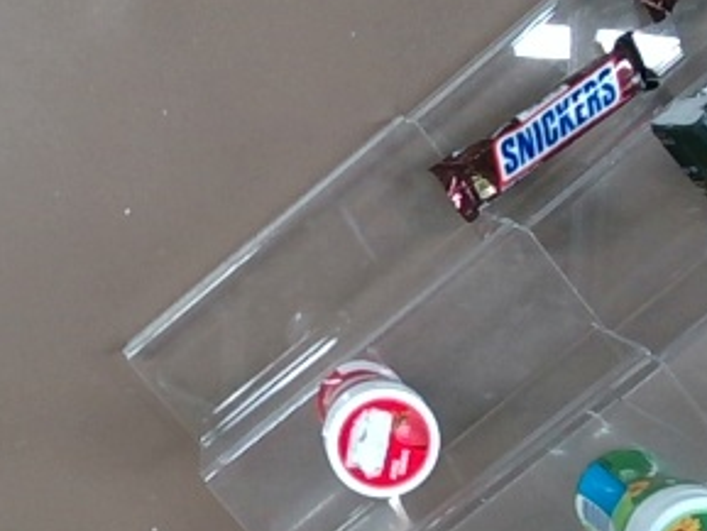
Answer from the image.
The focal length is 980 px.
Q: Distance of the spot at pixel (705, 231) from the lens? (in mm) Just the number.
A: 620
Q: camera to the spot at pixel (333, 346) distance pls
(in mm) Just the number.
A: 601
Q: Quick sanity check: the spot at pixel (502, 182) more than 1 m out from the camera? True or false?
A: false
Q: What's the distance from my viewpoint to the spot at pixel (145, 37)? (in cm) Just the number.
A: 58
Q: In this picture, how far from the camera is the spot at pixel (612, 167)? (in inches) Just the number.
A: 24
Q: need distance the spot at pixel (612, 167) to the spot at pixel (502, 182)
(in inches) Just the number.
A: 4
